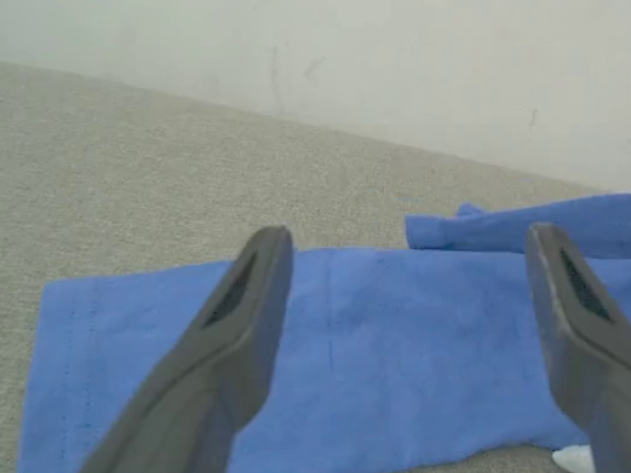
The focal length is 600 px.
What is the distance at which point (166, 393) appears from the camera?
7.6 centimetres

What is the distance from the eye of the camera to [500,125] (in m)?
0.595

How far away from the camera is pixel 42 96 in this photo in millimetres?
437

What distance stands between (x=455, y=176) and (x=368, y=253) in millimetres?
151

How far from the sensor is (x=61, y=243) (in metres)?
0.301

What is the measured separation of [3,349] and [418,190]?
23.4 centimetres

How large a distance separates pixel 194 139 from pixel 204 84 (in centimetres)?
24.2

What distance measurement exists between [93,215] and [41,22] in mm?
390

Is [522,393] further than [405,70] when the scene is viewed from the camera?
No

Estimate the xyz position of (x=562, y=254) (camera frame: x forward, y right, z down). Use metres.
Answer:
(0.090, 0.038, 0.003)

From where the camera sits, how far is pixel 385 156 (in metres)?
0.425

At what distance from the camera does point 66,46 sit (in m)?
0.627

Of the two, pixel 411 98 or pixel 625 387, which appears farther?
pixel 411 98

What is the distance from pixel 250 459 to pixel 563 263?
158 millimetres

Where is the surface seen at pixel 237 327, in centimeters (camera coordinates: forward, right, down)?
(8.4, -1.0, 1.2)

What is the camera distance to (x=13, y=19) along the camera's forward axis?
2.033 ft

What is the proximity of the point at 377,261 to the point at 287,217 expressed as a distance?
0.245 ft

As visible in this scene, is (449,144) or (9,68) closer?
(9,68)

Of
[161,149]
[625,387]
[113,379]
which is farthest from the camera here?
[161,149]

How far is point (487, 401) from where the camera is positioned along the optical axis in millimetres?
238

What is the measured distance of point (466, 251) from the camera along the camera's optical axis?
27.7cm

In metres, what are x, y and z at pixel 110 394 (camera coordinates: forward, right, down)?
(0.232, -0.070, 0.054)

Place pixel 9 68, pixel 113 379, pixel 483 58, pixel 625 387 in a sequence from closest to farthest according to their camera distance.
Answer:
pixel 625 387 → pixel 113 379 → pixel 9 68 → pixel 483 58
